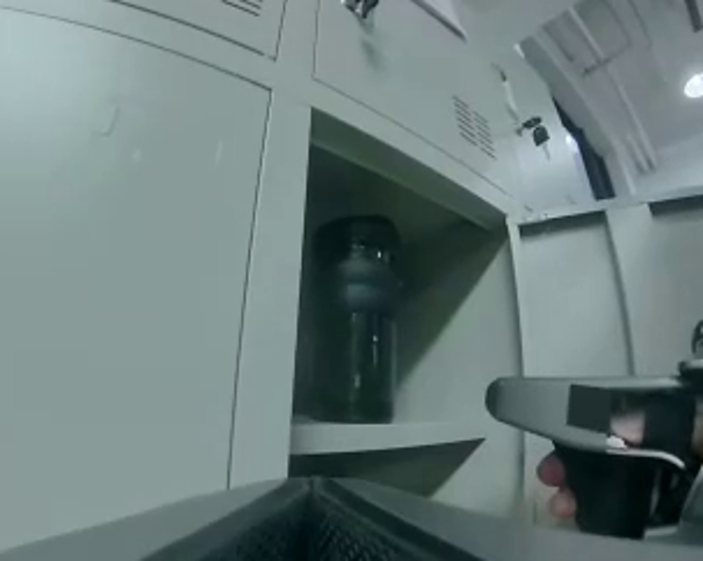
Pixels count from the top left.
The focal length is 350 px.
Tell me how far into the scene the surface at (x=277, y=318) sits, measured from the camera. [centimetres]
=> 17.7 cm
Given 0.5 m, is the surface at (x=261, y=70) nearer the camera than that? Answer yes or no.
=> yes
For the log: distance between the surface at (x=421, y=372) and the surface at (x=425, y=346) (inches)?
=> 1.3 in
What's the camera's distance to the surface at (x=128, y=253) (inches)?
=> 5.5 in
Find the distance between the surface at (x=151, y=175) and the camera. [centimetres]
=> 15.5 cm
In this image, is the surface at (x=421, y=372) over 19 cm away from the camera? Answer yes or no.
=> yes
